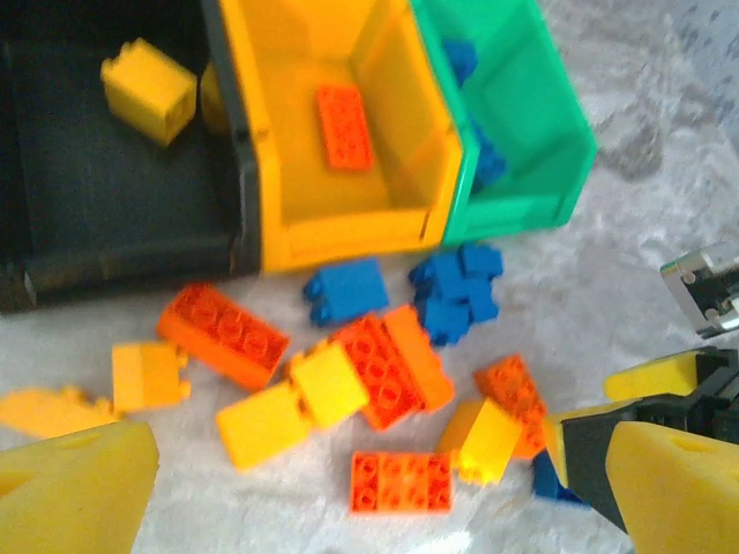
Measuring each object's horizontal distance from the right edge of the image, which is farther, the loose legos or the yellow block near (148, 89)? Format: JSON
=> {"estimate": "the yellow block"}
Where should a robot be, left or right of the yellow block near (148, 89), to push it away from the side edge of the picture it's nearest? Format: JSON
=> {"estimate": "left"}
Would shifting the gripper to the left, as the camera sees it, shrink its sideways misalignment with the yellow brick near (485, 439)? Format: JSON
=> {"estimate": "no"}
Suppose the yellow brick near (485, 439) gets bumped leftward in the photo. Does that move it toward the centre? Format: JSON
=> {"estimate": "yes"}
Scanning the photo from top to bottom, do you reach the loose legos after the orange-red brick near (401, 481)? Format: JSON
=> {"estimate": "no"}
